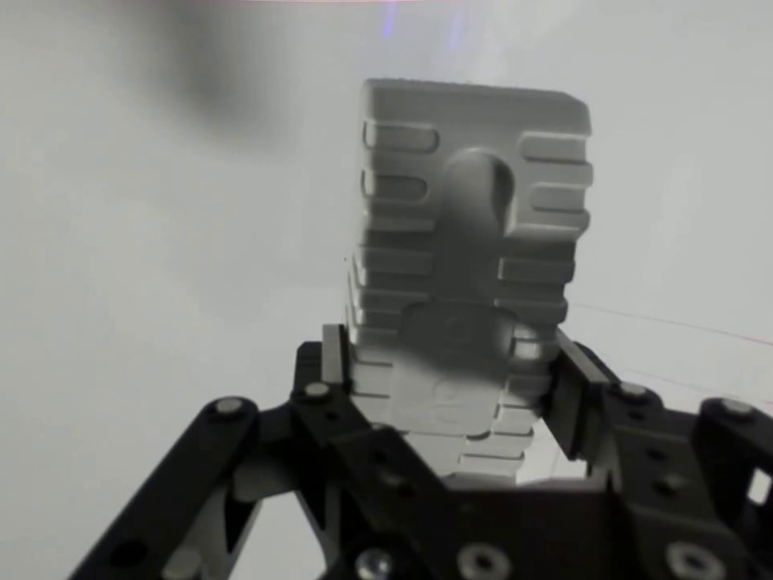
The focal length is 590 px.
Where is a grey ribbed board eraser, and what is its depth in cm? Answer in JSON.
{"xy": [474, 182], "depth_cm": 13.6}
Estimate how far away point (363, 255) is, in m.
0.14
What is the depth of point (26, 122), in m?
0.46
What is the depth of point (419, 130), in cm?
13.2
